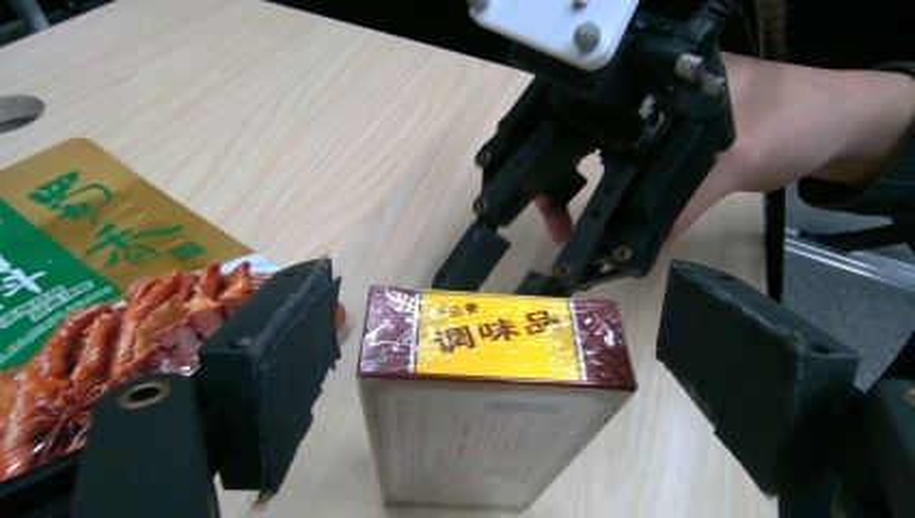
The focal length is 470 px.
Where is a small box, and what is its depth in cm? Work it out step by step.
Position in the image: (497, 378)
Edges: (361, 394), (620, 407)
Apparent size = sqrt((620 - 361)^2 + (407 - 394)^2) = 259 px
True size: about 6.1 cm
Distance from the camera = focal length * true size / apparent size = 470 * 6.1 / 259 = 11.1 cm
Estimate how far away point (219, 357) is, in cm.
6.4
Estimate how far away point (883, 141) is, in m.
0.199
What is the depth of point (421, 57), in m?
0.422
